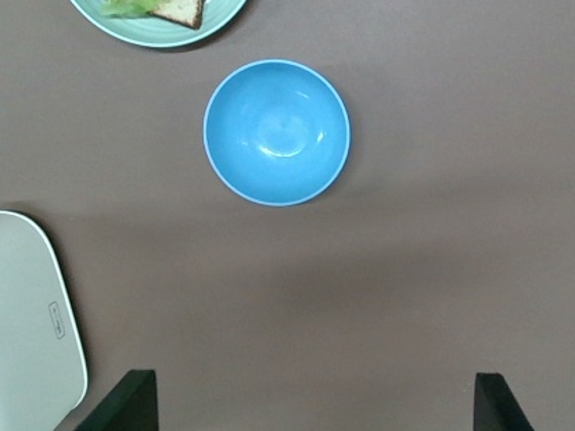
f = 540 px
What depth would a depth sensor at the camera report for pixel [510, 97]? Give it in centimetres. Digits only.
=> 50.5
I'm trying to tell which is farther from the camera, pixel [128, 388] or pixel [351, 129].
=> pixel [351, 129]
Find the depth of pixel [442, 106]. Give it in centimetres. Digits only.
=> 51.6
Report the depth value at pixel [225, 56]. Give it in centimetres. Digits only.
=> 53.5
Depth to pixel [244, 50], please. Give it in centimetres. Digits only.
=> 53.1
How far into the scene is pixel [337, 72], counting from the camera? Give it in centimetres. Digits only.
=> 52.3
